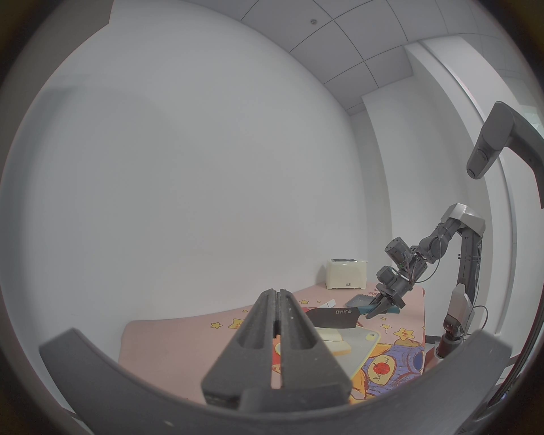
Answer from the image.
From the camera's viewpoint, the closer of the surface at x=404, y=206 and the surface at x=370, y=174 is the surface at x=404, y=206.
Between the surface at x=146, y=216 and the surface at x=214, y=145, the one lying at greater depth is the surface at x=214, y=145.
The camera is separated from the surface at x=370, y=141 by 169 cm.
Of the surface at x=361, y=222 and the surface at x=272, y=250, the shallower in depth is the surface at x=272, y=250.
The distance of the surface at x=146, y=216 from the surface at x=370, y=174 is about 215 cm.
